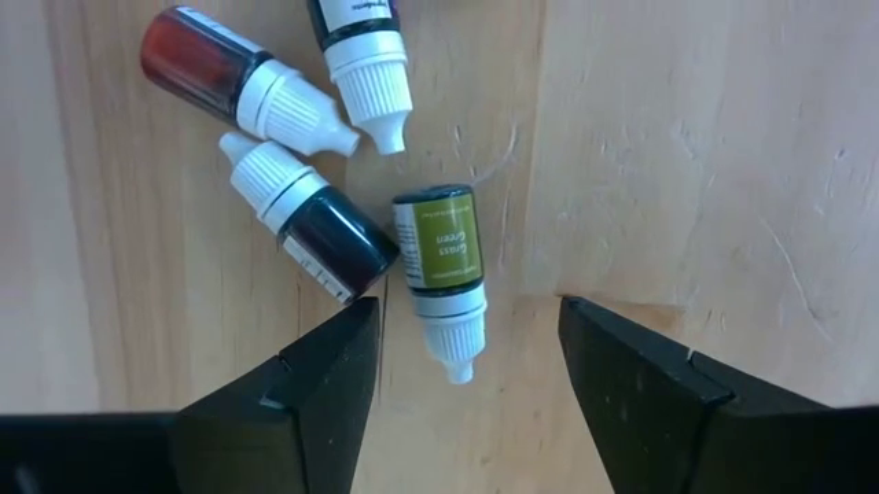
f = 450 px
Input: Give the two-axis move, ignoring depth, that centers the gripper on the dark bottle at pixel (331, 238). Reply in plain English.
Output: You'd go 3.5 centimetres left and 2.1 centimetres up.
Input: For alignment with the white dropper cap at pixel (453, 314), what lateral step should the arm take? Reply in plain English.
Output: That's 0.7 centimetres left.
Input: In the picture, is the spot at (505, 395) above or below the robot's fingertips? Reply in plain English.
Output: The spot at (505, 395) appears below the robot's fingertips in the picture.
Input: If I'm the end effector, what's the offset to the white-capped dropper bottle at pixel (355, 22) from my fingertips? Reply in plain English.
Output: 2.8 centimetres left, 6.6 centimetres up and 0.6 centimetres forward in the hand's frame.
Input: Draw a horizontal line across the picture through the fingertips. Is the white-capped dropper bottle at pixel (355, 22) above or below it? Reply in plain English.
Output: The white-capped dropper bottle at pixel (355, 22) appears above the fingertips in the picture.
